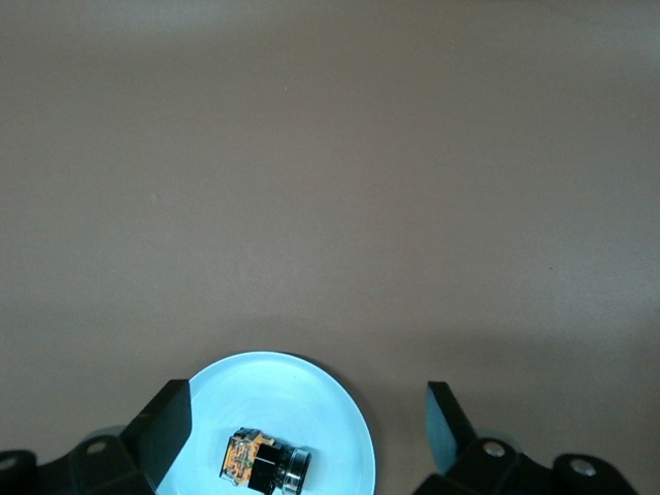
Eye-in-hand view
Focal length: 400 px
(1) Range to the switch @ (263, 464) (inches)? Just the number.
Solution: 12.4
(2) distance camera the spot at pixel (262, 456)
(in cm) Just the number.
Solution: 31.6
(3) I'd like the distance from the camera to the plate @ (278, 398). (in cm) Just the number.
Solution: 34.8
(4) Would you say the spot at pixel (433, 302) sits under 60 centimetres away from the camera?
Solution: Yes
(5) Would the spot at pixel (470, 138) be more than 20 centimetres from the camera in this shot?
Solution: Yes
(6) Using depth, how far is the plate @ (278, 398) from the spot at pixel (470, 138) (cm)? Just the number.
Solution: 29.0
